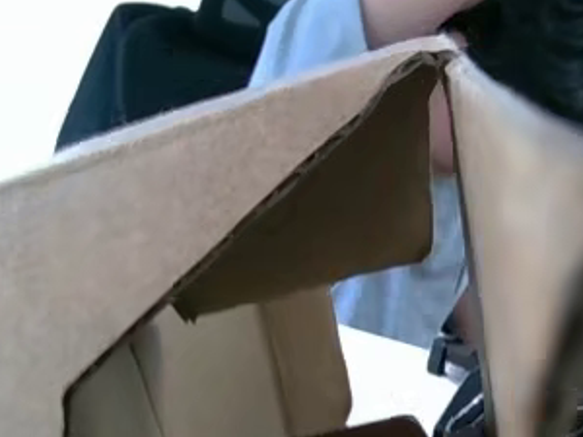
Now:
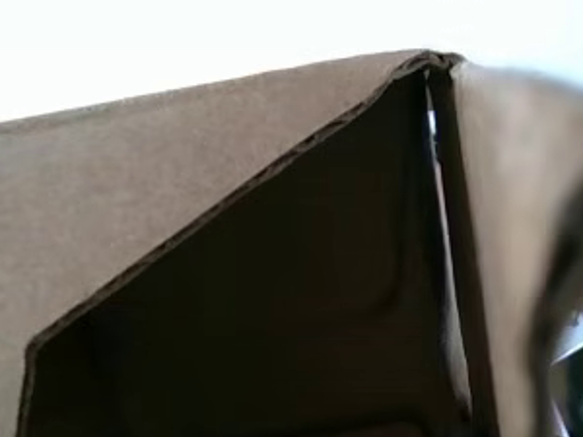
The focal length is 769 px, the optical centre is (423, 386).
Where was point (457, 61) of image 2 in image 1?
on the gripper
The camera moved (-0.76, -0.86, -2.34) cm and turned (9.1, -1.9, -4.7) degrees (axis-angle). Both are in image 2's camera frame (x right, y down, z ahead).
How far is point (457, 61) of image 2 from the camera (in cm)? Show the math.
Same point in image 1: it moves with the camera, so can't triangulate
Depth by eye ≈ 6.5 cm
